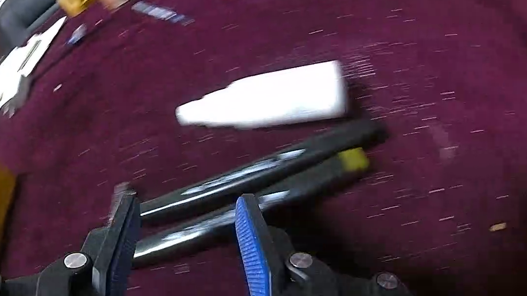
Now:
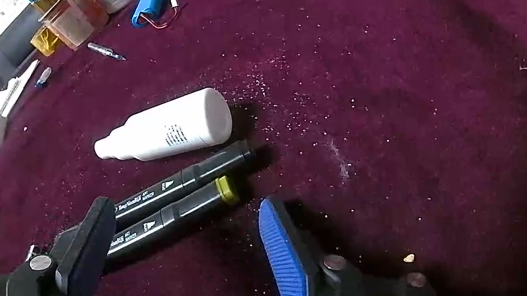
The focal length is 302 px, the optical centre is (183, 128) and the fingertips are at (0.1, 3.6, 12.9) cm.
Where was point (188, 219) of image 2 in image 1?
[320, 190]
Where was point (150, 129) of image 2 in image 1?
[262, 96]
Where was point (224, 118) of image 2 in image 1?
[348, 93]
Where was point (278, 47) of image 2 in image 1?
[377, 32]
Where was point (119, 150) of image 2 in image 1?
[215, 116]
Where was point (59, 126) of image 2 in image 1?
[110, 88]
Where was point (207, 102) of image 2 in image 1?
[340, 75]
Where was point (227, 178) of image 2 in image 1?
[357, 151]
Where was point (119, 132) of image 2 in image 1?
[216, 97]
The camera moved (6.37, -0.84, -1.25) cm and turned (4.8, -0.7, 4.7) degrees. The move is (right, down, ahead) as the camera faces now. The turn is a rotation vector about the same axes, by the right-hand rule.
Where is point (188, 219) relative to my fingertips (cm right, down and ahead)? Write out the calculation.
Same point in image 1: (320, 190)
Lens distortion: too large to triangulate
Depth: about 13.4 cm
Right of the camera: about 0.2 cm
Down from the camera: about 4.2 cm
Offset = (right, down, depth) - fingertips = (0.2, 4.2, 13.4) - (0.1, 3.6, 12.9) = (0.1, 0.6, 0.5) cm
Between the fingers? yes
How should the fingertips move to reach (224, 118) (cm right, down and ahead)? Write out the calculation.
Same point in image 1: (348, 93)
Lens distortion: too large to triangulate
Depth: about 15.1 cm
Right of the camera = (x - centre x) * depth / focal length = (224 - 183) * 15.1 / 302 = 2.1 cm
Down from the camera = (y - centre y) * depth / focal length = (118 - 128) * 15.1 / 302 = -0.5 cm
Offset = (right, down, depth) - fingertips = (2.1, -0.5, 15.1) - (0.1, 3.6, 12.9) = (2.0, -4.1, 2.2) cm
Between the fingers? no
